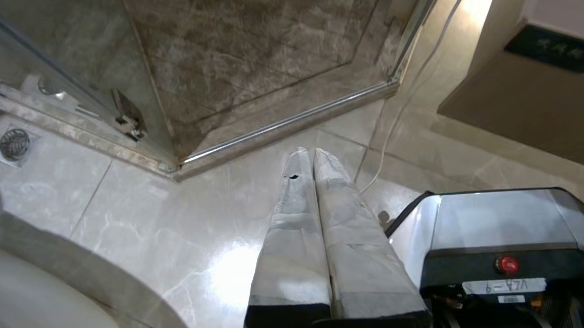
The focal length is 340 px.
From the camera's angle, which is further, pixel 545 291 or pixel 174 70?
pixel 174 70

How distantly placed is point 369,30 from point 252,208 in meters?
0.550

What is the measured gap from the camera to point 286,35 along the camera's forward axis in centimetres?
88.5

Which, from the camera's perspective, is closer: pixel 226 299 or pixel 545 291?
pixel 545 291

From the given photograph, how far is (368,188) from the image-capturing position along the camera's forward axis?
79.0 cm

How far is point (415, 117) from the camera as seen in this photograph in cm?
84.5

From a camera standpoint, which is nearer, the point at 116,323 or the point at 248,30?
the point at 116,323

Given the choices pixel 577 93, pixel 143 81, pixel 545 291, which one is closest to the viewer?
pixel 577 93

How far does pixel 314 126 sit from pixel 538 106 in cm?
44.6

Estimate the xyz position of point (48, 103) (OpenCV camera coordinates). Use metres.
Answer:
(-0.608, -0.150, 0.830)

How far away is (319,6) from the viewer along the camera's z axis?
3.007 ft

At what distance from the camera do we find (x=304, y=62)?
863 mm

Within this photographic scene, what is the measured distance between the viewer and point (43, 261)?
0.738 m

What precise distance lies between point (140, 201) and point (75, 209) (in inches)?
6.17

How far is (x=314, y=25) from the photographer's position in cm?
89.7

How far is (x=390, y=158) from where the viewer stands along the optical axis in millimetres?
814

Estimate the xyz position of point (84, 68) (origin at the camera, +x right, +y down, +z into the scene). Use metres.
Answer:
(-0.514, -0.236, 0.832)

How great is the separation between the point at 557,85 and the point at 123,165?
84.1 centimetres

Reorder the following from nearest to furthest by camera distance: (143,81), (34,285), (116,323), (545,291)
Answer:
(545,291), (34,285), (116,323), (143,81)

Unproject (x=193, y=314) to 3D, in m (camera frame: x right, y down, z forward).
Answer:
(-0.208, 0.319, 0.694)

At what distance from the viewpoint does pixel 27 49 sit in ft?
1.043

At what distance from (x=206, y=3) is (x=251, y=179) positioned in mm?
506

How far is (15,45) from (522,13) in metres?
0.601
